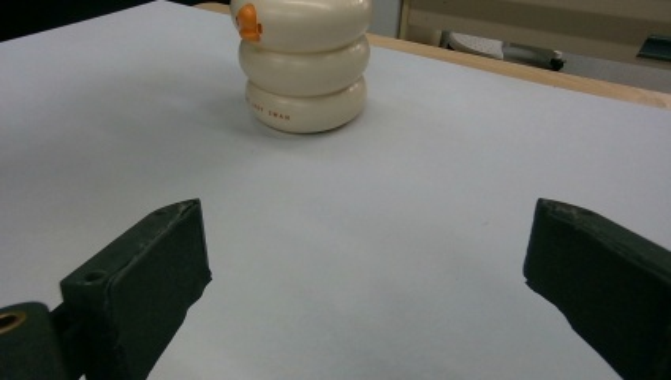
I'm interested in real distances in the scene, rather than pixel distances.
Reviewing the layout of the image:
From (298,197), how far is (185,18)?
429 mm

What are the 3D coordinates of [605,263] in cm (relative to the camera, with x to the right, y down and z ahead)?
(5.7, 1.6, 7.1)

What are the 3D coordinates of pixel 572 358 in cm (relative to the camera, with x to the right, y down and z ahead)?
(10.6, 7.5, 15.2)

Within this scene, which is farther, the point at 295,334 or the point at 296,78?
the point at 296,78

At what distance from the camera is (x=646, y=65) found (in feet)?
3.606

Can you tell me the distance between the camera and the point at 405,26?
141.3 centimetres

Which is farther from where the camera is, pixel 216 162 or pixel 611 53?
pixel 611 53

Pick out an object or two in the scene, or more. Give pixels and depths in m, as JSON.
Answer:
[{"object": "cream holder", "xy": [306, 60], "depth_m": 0.238}]

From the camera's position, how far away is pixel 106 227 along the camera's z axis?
0.207 meters

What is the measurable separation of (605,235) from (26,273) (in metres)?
0.251

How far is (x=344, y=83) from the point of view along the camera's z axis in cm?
25.7

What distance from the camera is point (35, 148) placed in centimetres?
26.6

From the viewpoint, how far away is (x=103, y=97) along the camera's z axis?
328mm

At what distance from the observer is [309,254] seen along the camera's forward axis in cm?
19.4

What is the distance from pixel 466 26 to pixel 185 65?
125.0 cm

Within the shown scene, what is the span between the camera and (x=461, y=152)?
265 millimetres

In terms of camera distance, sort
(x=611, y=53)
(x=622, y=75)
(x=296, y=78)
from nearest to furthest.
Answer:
(x=296, y=78) → (x=611, y=53) → (x=622, y=75)

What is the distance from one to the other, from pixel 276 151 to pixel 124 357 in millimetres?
213
